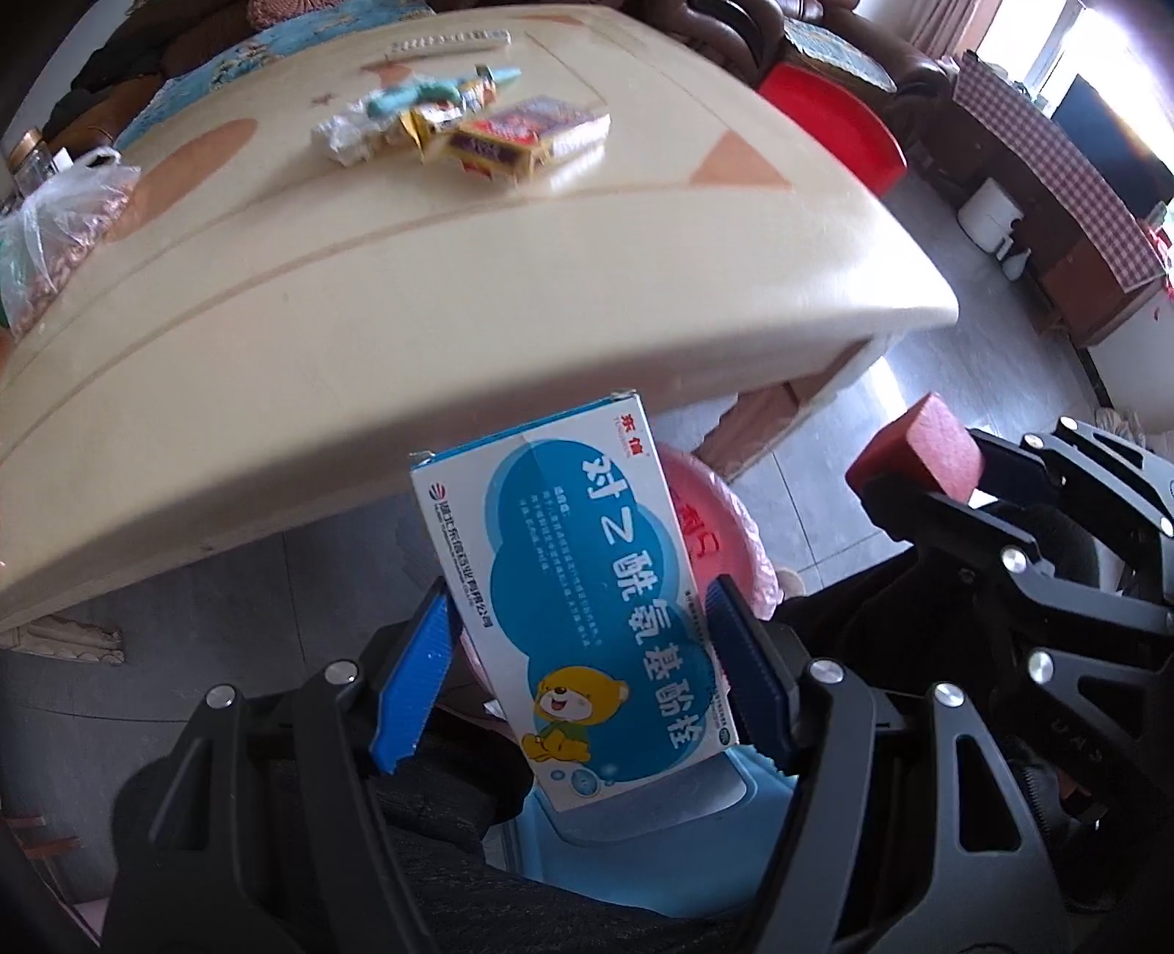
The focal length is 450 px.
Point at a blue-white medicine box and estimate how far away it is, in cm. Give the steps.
Pixel: (552, 521)
Edge pixels: (472, 642), (690, 569)
Apparent size = √((690 − 472)² + (642 − 569)²) = 230 px
Actual size ≈ 5.8 cm
Depth = focal length × actual size ÷ apparent size = 450 × 5.8 ÷ 230 = 11.3 cm
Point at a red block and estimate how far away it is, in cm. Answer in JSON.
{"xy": [927, 445], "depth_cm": 9.4}
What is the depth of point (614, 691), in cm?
10.8
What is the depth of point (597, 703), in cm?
10.7
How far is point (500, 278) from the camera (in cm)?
20.0
